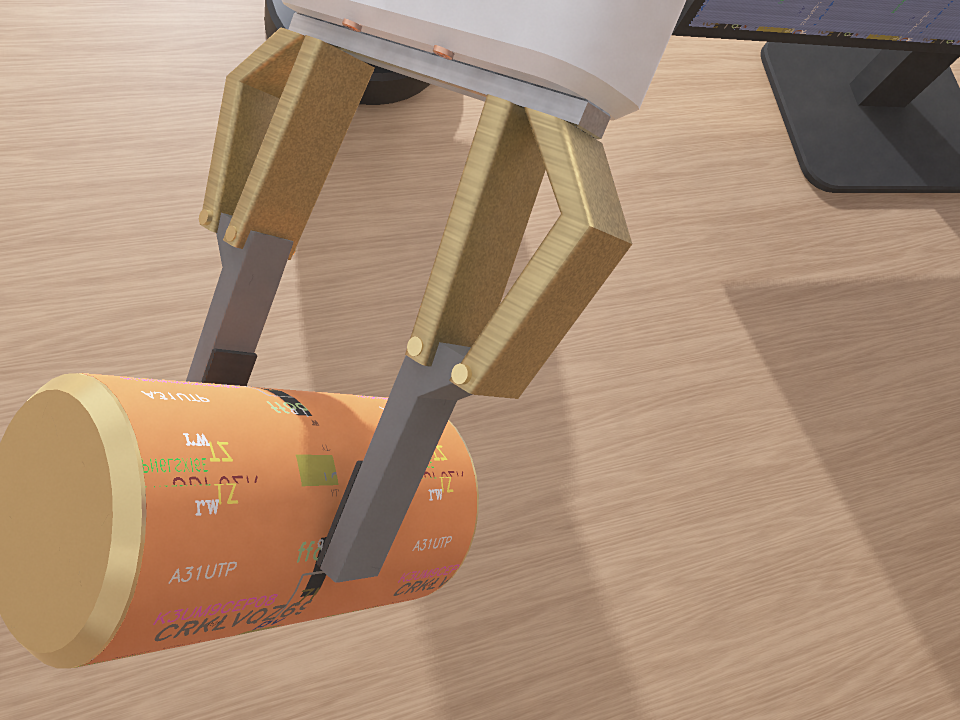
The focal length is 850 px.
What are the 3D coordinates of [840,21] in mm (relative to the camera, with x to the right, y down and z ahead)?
(280, -263, 659)

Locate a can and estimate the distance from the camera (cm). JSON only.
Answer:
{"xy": [199, 514], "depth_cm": 18.4}

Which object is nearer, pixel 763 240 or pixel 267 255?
pixel 267 255

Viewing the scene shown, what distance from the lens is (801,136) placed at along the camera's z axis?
75.5 cm

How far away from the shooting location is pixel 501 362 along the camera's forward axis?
0.603 ft

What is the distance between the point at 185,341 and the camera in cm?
54.3

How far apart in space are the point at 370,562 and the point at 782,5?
58.0 centimetres

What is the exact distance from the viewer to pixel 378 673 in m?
0.496

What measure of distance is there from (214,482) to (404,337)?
0.399m

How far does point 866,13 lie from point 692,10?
5.85 inches

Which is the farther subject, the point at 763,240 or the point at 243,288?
the point at 763,240

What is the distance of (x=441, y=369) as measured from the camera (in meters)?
0.193

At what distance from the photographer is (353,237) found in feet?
1.986

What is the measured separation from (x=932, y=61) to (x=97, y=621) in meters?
0.809

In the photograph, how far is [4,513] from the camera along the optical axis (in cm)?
20.1

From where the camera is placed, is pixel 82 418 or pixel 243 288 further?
pixel 243 288

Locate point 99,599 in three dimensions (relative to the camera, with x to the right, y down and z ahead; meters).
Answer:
(-0.078, 0.049, 0.174)

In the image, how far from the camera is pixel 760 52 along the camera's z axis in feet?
2.622
